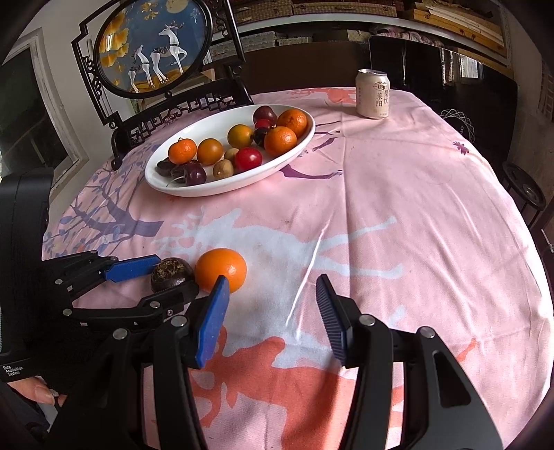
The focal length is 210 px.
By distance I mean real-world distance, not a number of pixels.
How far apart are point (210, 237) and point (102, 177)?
0.466 m

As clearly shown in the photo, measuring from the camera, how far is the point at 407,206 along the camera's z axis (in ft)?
0.586

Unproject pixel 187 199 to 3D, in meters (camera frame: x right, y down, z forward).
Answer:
(-0.108, -0.033, 0.249)

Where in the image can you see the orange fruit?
(221, 270)

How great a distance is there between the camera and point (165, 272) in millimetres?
155

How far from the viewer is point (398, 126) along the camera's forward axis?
28.5 cm

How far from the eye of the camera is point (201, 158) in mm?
266

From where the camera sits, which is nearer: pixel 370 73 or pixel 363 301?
pixel 363 301

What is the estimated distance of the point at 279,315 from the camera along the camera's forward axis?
141mm

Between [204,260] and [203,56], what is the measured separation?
0.487m

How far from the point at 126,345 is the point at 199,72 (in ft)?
4.386

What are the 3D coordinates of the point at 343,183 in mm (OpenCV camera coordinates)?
(75, -46, 219)

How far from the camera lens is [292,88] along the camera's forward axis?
963 mm

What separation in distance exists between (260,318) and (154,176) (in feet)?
0.798

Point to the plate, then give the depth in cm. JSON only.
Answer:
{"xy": [208, 188], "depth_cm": 20.2}

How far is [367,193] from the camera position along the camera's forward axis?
20.1 centimetres

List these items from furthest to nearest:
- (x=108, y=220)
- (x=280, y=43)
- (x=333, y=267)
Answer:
(x=280, y=43), (x=108, y=220), (x=333, y=267)

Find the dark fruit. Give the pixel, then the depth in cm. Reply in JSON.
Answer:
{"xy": [172, 273], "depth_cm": 15.4}

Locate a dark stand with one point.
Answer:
(152, 51)

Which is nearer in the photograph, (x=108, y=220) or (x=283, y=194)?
(x=283, y=194)

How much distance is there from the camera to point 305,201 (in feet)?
0.681
